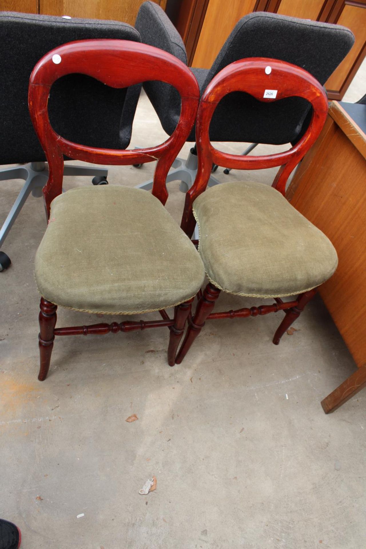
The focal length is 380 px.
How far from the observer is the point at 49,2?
6.82 ft

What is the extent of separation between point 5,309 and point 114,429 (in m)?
0.55

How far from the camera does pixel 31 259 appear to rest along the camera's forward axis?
1.43m

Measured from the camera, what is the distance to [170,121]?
1369 mm

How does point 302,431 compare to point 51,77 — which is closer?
point 51,77

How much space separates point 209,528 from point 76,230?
31.6 inches

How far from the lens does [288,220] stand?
1.12 meters

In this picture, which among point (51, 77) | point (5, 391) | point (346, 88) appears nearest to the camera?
point (51, 77)

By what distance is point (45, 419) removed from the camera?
104cm

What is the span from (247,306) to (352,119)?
748mm

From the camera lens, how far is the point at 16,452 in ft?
3.19

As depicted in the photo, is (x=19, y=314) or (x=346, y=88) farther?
(x=346, y=88)

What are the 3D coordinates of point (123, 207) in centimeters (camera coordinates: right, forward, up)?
(-16, 102, 18)

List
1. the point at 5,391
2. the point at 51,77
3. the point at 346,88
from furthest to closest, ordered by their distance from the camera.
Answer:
the point at 346,88 > the point at 5,391 > the point at 51,77

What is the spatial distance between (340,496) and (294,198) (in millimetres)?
1017

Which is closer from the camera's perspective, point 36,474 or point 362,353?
point 36,474

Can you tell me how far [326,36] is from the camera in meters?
1.19

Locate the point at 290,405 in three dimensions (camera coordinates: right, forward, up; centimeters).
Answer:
(35, 122, -42)

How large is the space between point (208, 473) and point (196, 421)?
0.14m

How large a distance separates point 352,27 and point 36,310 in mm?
3137

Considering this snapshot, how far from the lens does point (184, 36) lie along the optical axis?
8.54ft

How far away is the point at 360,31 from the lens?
2947 mm

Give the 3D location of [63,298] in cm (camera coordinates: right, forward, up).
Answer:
(-26, 82, -5)
